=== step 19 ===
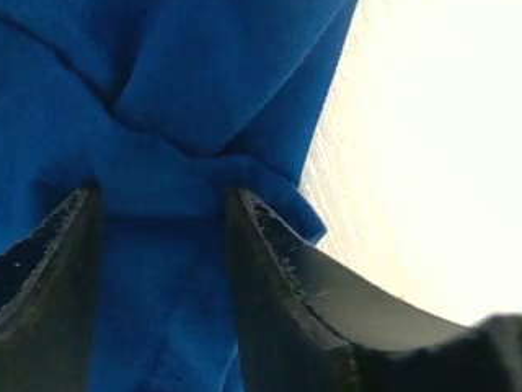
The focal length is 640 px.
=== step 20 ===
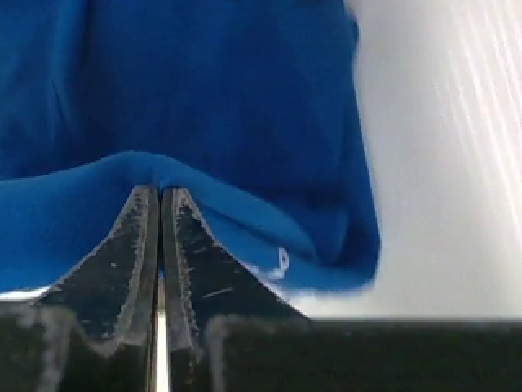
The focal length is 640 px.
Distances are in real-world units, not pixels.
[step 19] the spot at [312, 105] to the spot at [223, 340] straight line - 6.1 centimetres.
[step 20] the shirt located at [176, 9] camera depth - 31.8 centimetres.
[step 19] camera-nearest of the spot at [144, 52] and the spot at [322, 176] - The spot at [144, 52].
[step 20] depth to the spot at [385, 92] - 29.6 centimetres.
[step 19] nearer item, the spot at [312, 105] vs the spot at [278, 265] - The spot at [278, 265].
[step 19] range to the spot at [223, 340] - 16.3 centimetres.
